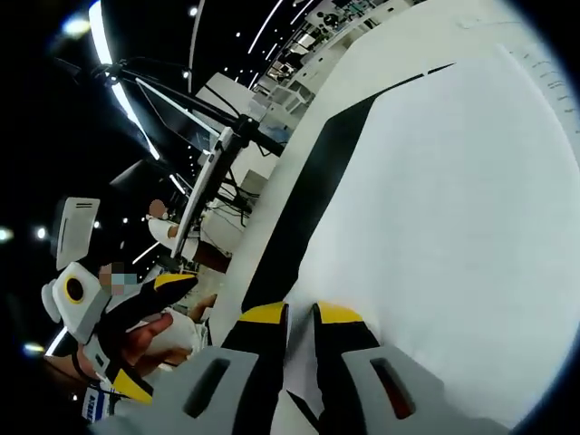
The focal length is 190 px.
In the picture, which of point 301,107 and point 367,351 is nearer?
point 367,351

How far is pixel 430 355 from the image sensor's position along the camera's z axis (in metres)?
0.048

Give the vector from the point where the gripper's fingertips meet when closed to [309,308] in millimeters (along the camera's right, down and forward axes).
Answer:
(5, 2, 5)

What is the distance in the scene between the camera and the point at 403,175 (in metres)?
0.109

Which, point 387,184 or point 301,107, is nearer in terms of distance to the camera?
point 387,184

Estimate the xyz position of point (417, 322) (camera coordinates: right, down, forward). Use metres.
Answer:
(0.052, 0.044, 0.063)

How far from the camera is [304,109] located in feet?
8.924

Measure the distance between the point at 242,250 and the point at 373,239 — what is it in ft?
0.892

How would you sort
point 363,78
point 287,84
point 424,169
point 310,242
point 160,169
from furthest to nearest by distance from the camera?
point 287,84 > point 160,169 > point 363,78 > point 310,242 > point 424,169

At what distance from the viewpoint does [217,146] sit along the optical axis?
280 mm

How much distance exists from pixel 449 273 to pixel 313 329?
0.296 feet

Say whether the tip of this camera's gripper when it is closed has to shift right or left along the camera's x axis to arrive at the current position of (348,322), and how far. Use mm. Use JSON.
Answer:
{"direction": "right", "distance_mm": 22}

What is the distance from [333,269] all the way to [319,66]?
258.5cm

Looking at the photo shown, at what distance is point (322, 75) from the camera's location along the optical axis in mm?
1915

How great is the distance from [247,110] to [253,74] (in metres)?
1.610

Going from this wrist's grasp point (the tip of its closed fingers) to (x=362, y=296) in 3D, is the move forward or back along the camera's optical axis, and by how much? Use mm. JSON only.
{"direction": "back", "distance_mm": 28}

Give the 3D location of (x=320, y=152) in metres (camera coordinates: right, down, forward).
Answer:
(0.031, -0.092, 0.243)

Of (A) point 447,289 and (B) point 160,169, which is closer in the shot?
(A) point 447,289

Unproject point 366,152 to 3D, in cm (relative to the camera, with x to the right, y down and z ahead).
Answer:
(6.3, -6.2, 15.7)

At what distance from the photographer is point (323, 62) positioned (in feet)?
5.610

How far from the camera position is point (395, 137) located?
0.427ft

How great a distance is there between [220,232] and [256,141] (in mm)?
1311

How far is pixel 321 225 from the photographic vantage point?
16.7 cm

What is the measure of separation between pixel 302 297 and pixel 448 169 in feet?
0.442

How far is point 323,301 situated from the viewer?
11.9 centimetres

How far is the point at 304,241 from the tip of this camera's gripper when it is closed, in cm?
6.7

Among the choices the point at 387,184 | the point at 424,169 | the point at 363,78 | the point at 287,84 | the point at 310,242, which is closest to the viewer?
the point at 424,169
